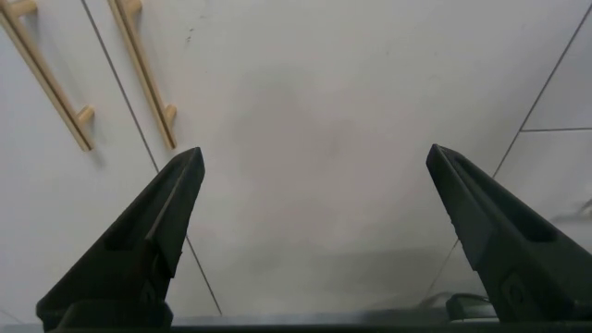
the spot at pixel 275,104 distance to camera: 28.3 centimetres
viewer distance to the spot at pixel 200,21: 22.9 centimetres
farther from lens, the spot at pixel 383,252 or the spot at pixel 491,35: the spot at pixel 383,252
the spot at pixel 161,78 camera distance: 25.8 centimetres
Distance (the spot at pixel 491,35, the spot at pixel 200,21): 23.7 centimetres
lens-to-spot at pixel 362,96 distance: 28.2 centimetres
